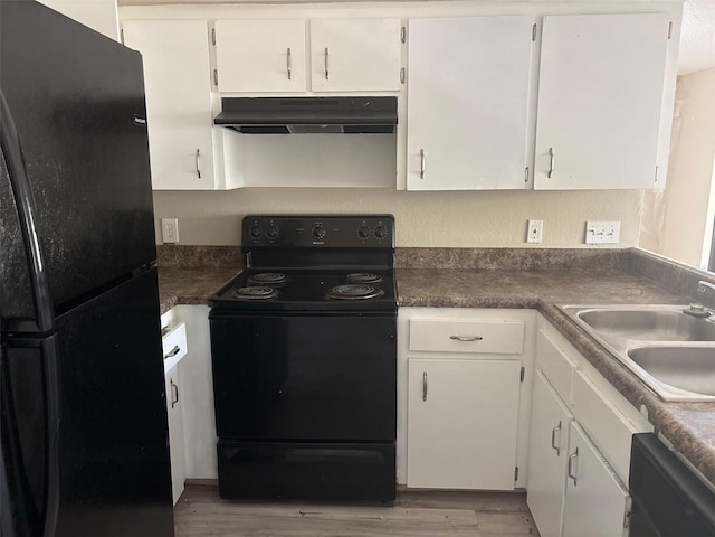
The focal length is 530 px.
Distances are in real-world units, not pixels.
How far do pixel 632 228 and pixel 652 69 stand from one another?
2.46ft

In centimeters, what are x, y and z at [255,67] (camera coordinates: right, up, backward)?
(-42, 82, -218)

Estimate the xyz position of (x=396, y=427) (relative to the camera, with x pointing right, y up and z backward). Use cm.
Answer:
(16, -64, -215)

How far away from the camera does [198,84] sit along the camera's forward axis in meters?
2.20

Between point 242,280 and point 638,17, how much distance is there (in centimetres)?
194

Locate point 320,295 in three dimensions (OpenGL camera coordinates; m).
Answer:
(-0.15, -0.11, -2.15)

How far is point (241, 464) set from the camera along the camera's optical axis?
218cm

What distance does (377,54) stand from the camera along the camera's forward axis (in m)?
2.16

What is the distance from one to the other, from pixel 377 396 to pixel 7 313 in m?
1.48

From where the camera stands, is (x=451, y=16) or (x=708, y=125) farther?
(x=708, y=125)

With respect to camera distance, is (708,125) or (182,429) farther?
(708,125)

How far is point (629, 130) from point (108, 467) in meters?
2.16

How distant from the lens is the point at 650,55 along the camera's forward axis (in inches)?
82.6

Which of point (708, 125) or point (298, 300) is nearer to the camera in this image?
point (298, 300)

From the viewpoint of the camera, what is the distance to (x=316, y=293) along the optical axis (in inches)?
86.0

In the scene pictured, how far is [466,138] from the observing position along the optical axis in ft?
7.19

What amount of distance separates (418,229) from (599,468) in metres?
1.46

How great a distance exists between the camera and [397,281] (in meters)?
2.35

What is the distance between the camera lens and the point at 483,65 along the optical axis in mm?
2143

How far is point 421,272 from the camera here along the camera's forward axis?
2.55 m

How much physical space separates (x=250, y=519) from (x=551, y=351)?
4.50 ft
